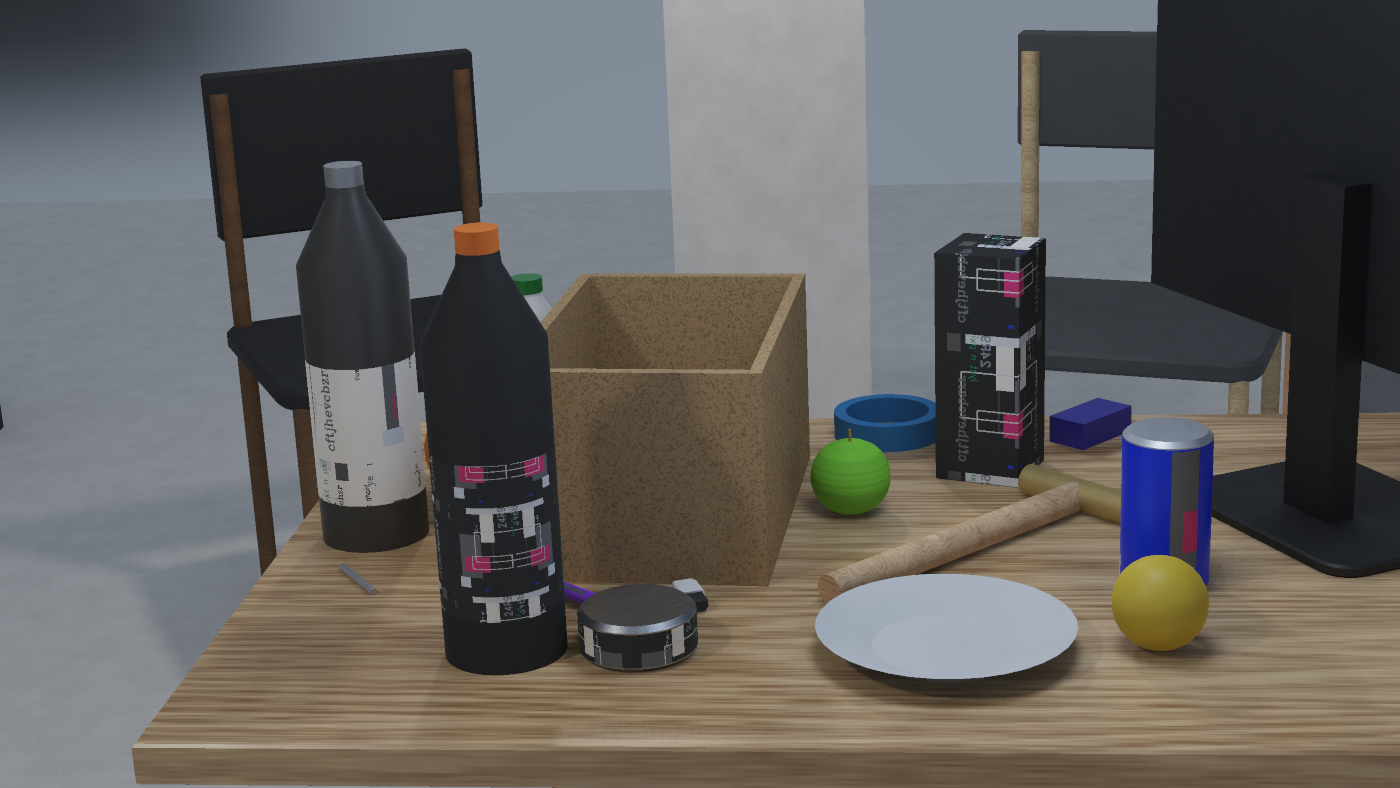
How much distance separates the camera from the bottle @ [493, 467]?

1.44 metres.

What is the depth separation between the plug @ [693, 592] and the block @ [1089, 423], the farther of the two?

0.30 metres.

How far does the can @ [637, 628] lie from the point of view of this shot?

1.47 metres.

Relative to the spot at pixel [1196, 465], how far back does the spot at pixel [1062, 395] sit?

2.76 metres.

